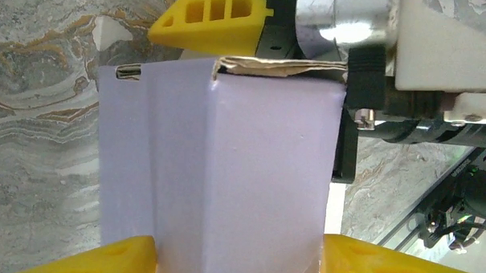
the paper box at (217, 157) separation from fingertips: 3.9 centimeters.
